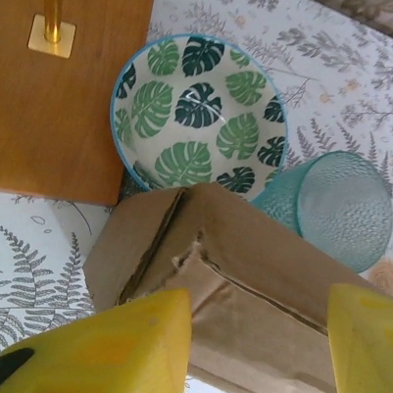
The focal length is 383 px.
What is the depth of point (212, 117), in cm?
30.1
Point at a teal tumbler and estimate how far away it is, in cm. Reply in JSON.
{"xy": [343, 209], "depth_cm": 23.7}
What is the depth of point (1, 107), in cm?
23.2
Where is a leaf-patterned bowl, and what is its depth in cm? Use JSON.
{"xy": [202, 117], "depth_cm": 29.8}
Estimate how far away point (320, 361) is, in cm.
12.8
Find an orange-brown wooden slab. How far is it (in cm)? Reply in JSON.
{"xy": [25, 117], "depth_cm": 23.7}
